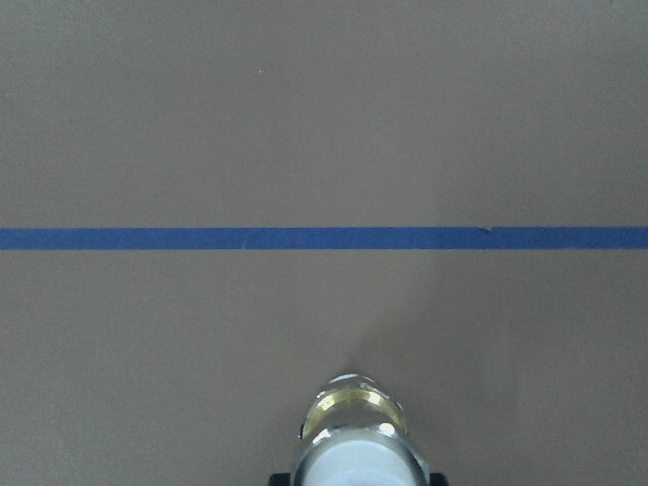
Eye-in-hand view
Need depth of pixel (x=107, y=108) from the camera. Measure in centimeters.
approximately 22.0cm

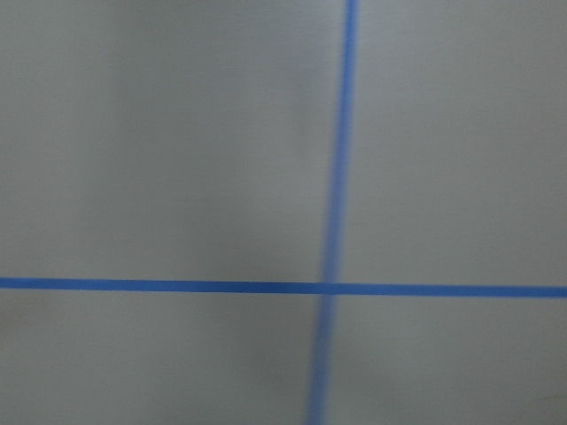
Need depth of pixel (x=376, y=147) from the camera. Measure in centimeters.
approximately 34.6cm

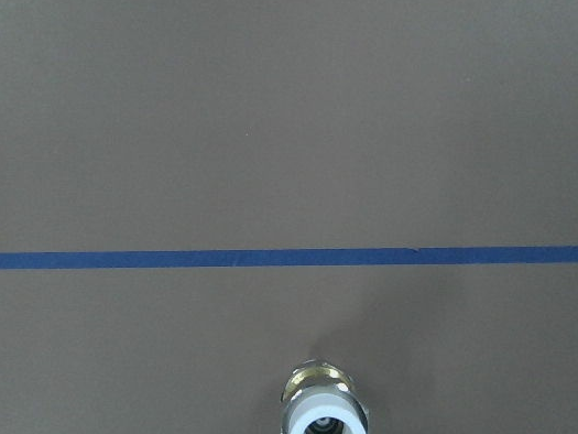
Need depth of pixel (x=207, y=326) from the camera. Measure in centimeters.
approximately 32.0cm

